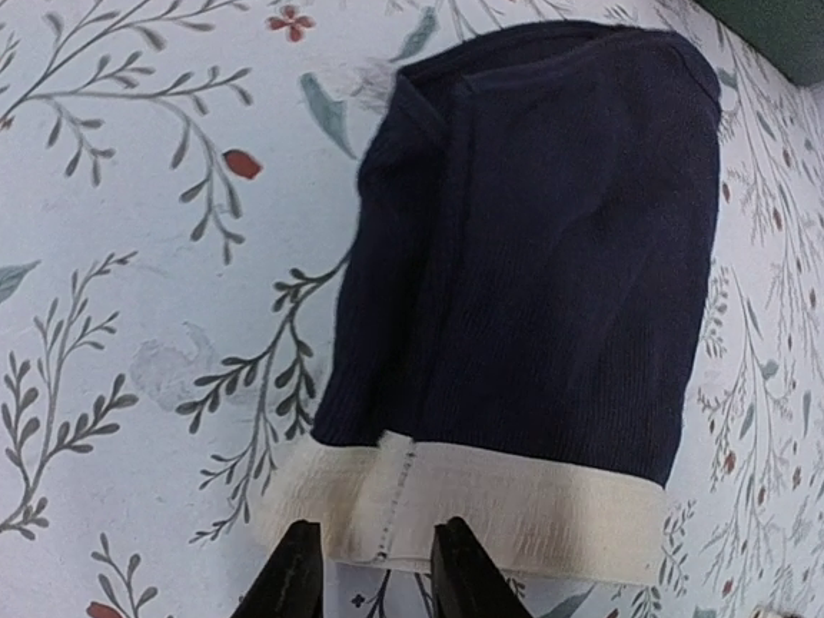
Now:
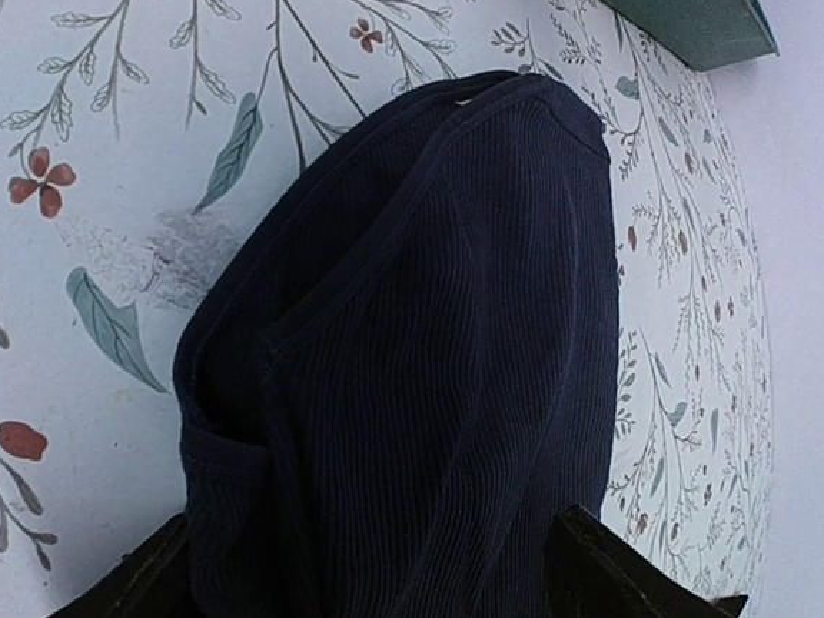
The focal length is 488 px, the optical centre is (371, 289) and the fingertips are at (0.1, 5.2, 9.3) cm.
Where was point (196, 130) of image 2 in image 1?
[395, 18]
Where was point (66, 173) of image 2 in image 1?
[309, 21]
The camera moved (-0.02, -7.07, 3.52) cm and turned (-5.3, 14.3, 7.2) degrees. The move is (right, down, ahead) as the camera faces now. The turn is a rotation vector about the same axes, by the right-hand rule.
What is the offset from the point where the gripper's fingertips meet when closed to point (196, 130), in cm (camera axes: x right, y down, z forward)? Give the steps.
Same point in image 1: (395, 18)
Lens distortion: too large to triangulate
Estimated depth ≈ 10.7 cm
Right of the camera ≈ -4.2 cm
Down from the camera ≈ -3.8 cm
From the fingertips = (right, down, depth) - fingertips = (-4.2, -3.8, 10.7) - (0.1, 5.2, 9.3) = (-4.3, -9.0, 1.4) cm
If I closed now, would that point be between the fingertips? no
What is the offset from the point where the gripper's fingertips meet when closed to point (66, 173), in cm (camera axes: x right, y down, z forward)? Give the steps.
Same point in image 1: (309, 21)
Lens distortion: too large to triangulate
Estimated depth ≈ 8.9 cm
Right of the camera ≈ -6.6 cm
Down from the camera ≈ -2.5 cm
From the fingertips = (right, down, depth) - fingertips = (-6.6, -2.5, 8.9) - (0.1, 5.2, 9.3) = (-6.7, -7.7, -0.4) cm
If I closed now, would that point be between the fingertips? no
